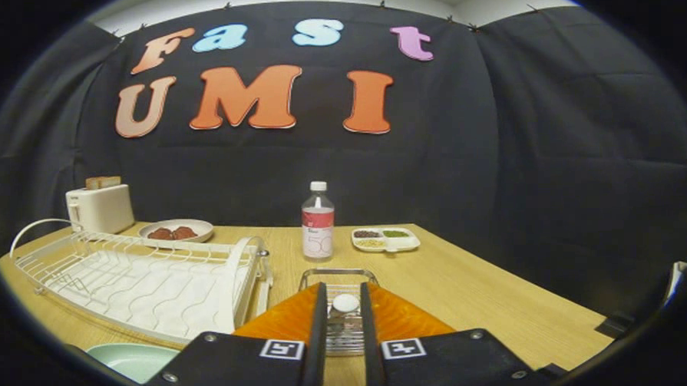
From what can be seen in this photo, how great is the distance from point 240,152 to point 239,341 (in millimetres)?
695

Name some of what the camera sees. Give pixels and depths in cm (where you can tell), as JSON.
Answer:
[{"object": "white toaster", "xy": [100, 207]}, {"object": "white dish rack", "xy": [145, 285], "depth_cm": 27.7}, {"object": "small wire basket", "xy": [337, 275]}, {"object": "pale green plate", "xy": [133, 360]}, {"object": "clear bottle", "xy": [318, 222]}, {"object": "white divided tray", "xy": [385, 239], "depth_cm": 58.1}]

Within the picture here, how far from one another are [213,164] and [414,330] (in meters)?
0.736

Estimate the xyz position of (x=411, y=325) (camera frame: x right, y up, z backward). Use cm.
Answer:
(3.2, -7.0, -9.7)

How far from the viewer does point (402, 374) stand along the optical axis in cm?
5.8

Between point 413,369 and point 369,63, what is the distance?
2.857 ft

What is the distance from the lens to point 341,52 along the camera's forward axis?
70.3 cm

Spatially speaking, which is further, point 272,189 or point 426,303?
point 272,189

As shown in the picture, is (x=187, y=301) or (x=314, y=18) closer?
(x=187, y=301)

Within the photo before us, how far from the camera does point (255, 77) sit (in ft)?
2.178

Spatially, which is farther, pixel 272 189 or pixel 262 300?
pixel 272 189

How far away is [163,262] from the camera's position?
14.44 inches

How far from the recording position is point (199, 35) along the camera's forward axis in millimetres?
600

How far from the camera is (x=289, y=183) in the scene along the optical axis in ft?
2.380

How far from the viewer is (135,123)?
23.47 inches

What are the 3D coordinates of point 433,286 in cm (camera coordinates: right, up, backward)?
(15.1, -17.7, -37.2)

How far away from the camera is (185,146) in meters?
0.648

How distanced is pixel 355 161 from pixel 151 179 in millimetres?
665
